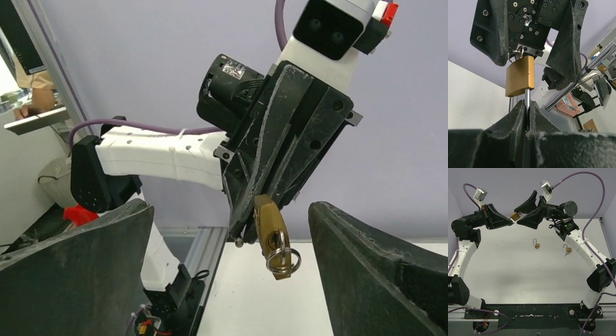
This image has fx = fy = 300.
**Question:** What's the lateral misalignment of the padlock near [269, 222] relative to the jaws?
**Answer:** 21 mm to the right

